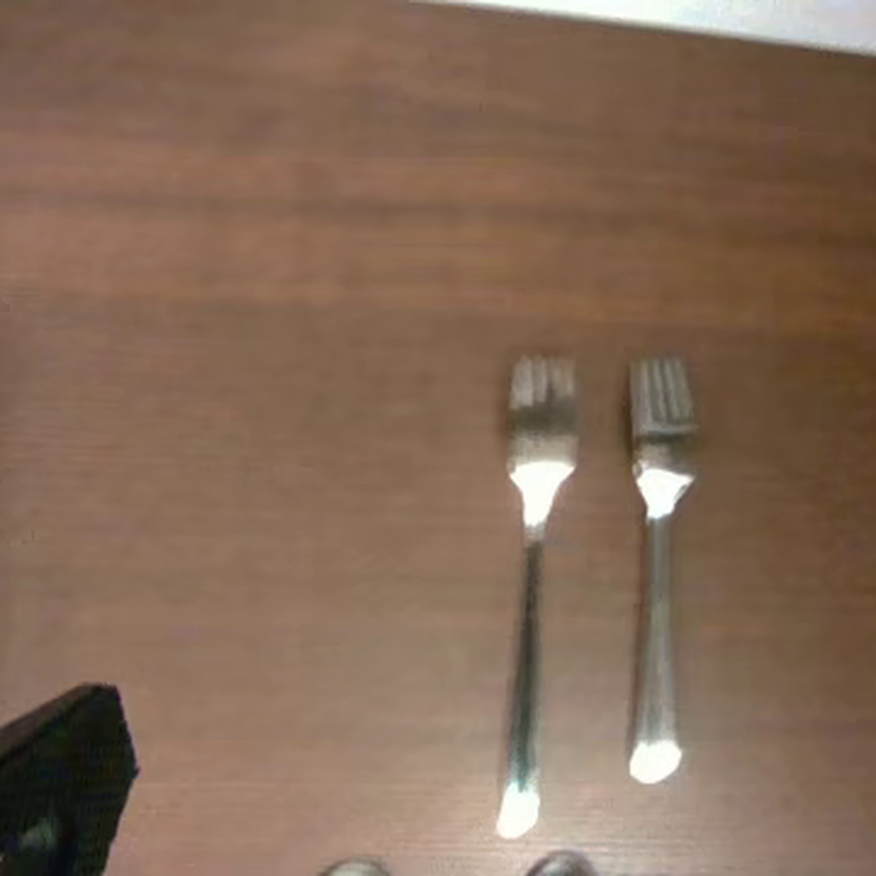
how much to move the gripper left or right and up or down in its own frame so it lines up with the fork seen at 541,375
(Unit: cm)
1.7 cm to the right, 5.2 cm down.
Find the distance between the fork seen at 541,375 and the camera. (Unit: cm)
Around 35.6 cm.
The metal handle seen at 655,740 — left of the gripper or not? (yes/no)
No.
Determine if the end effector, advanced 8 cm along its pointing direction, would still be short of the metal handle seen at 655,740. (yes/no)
Yes.
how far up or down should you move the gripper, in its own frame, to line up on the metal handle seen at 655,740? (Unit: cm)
19.8 cm down.
